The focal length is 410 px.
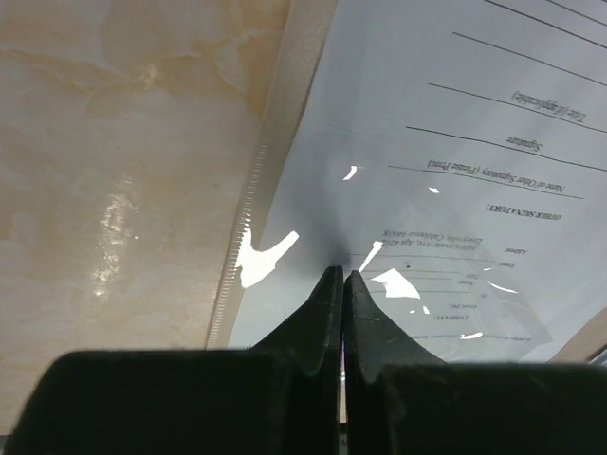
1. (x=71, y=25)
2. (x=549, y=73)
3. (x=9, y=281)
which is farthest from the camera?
(x=9, y=281)

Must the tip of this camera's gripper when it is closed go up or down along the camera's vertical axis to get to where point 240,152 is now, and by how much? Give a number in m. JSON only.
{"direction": "up", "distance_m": 0.039}

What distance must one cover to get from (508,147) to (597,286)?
12.9 centimetres

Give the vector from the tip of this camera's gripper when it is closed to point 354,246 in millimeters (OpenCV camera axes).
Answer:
(4, -12, -3)

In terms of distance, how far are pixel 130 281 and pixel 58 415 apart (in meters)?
0.115

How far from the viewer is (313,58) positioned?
0.096 metres

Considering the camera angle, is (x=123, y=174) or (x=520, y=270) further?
(x=520, y=270)

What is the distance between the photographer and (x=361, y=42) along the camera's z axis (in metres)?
0.095

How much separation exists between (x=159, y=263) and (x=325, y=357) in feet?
0.268

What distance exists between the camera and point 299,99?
10.3cm

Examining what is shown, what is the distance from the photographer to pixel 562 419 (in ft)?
0.093

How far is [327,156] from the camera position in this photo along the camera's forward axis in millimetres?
116

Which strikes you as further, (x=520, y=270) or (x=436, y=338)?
(x=436, y=338)

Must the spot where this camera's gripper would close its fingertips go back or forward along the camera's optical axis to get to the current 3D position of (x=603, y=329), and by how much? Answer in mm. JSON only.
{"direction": "forward", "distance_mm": 94}

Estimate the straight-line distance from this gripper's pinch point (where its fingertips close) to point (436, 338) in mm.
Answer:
89

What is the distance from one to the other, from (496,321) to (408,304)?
0.063 metres

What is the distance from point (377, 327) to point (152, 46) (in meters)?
0.078

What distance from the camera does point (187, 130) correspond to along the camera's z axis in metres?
0.105

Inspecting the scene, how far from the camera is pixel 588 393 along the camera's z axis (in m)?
0.029

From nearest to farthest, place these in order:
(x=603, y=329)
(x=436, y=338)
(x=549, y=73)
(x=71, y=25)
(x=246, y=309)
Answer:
1. (x=71, y=25)
2. (x=549, y=73)
3. (x=246, y=309)
4. (x=436, y=338)
5. (x=603, y=329)

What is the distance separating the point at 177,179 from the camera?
0.377 ft

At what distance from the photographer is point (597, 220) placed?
0.158 m

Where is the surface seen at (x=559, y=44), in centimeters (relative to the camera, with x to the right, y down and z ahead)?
(6.8, -4.9, 10.2)

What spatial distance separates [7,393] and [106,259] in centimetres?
9.4

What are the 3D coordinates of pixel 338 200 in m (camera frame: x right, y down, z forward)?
(0.011, -0.008, 0.128)

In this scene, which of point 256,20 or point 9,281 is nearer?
point 256,20

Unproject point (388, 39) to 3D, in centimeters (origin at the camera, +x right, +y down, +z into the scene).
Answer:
(2.0, -4.4, 9.5)
